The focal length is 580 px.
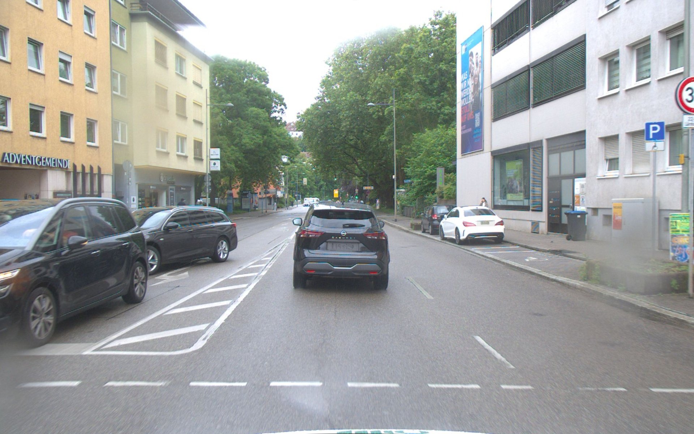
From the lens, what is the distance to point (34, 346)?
631cm

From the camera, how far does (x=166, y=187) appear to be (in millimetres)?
43150

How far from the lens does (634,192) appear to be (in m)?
19.2

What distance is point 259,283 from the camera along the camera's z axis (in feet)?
40.3

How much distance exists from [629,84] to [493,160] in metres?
12.9

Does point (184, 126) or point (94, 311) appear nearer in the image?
point (94, 311)

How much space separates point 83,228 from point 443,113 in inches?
1940

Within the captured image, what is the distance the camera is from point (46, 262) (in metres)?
6.74

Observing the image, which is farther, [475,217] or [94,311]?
[475,217]

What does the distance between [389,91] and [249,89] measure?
17.6m

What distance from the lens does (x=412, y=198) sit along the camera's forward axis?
57.3 meters

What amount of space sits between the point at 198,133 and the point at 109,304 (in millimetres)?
41067

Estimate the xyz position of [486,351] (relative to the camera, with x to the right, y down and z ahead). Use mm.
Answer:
(1624, 1600, 7093)

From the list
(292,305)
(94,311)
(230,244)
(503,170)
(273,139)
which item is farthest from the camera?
(273,139)

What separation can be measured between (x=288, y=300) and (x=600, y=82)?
15956 mm

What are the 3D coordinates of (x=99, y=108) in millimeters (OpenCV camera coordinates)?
(-14575, -5744, 33603)

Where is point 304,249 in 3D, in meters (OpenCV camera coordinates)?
(-0.82, 0.59, 10.09)

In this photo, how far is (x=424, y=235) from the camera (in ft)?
95.7

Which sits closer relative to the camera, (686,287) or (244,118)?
(686,287)

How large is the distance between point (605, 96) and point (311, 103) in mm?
52211

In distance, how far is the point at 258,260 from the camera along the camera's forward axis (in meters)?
16.6

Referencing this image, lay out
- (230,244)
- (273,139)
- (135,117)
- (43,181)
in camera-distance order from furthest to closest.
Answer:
(273,139) → (135,117) → (43,181) → (230,244)

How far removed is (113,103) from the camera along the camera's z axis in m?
35.3
